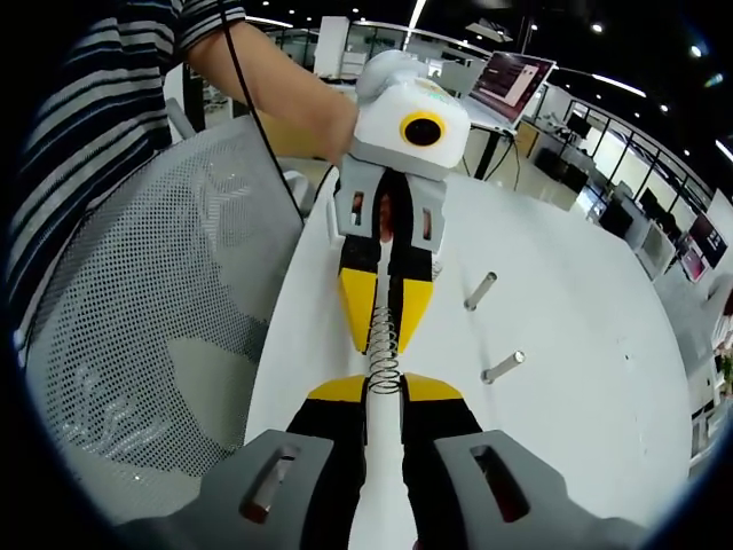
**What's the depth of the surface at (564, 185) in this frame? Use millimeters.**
3609mm

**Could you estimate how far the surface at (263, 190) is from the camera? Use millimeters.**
255mm

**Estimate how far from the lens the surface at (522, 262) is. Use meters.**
0.357m

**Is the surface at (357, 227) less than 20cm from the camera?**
yes

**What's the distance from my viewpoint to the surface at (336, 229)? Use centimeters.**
14.6cm

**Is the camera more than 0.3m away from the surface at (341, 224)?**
no

